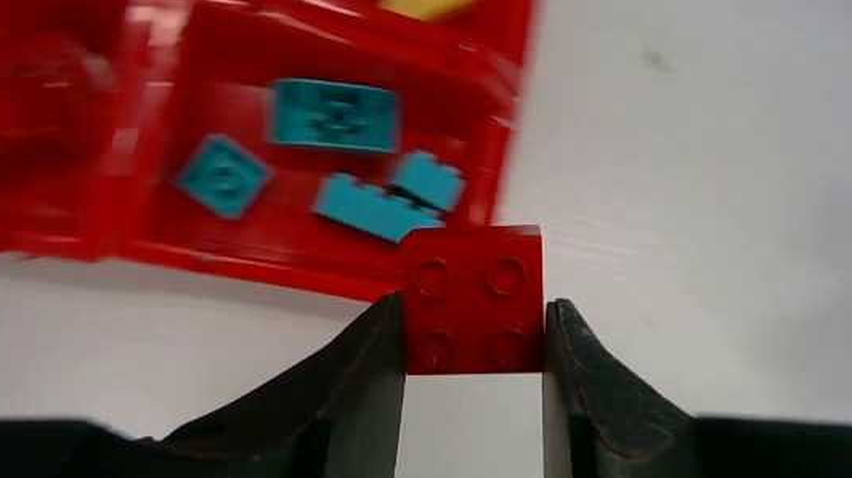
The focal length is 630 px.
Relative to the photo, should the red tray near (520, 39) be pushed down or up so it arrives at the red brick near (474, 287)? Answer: down
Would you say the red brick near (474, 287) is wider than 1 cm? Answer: yes
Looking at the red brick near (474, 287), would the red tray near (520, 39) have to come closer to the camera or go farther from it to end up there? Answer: closer
